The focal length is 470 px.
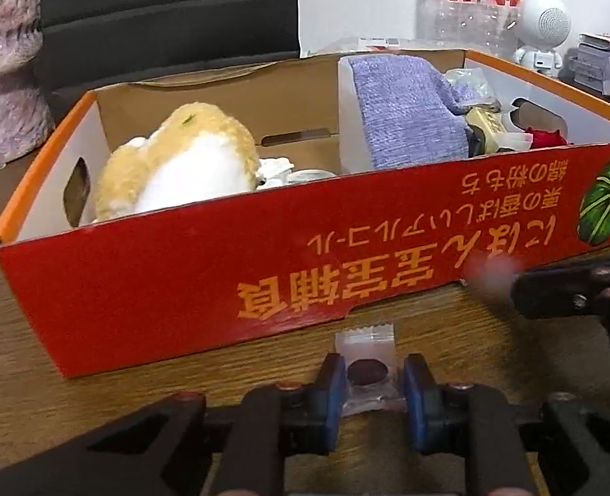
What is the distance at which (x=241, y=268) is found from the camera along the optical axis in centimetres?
17.1

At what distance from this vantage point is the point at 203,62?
1.381 ft

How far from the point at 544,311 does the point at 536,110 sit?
0.687 ft

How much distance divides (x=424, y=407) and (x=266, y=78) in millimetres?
311

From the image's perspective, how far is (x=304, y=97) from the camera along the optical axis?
1.213 feet

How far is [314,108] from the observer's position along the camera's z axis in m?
0.377

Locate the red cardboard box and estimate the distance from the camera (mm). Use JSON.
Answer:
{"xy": [191, 294], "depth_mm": 172}

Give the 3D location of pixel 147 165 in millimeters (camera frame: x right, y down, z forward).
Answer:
(-76, -39, 214)

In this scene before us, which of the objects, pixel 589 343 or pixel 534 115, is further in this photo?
pixel 534 115

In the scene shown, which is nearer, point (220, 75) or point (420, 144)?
point (420, 144)

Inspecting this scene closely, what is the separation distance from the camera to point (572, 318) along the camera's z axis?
0.190 meters

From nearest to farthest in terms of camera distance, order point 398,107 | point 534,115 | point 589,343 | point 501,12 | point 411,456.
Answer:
point 411,456
point 589,343
point 398,107
point 534,115
point 501,12

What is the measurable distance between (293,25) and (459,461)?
0.405 metres

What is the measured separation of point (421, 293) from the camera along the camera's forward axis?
21.4cm

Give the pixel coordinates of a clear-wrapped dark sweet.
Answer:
(368, 372)

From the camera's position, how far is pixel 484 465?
6.6 centimetres

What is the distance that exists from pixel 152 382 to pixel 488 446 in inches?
5.79

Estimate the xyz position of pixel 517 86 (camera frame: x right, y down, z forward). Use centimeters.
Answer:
(16.3, -12.9, 32.4)

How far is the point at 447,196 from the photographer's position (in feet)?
0.582
